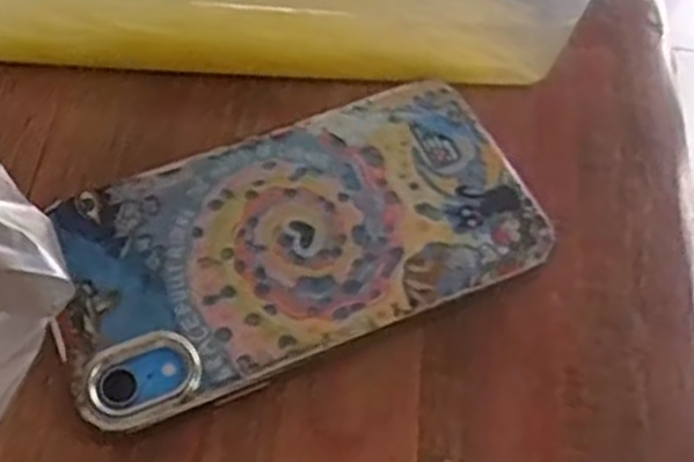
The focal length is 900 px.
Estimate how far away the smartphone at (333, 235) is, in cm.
28.0
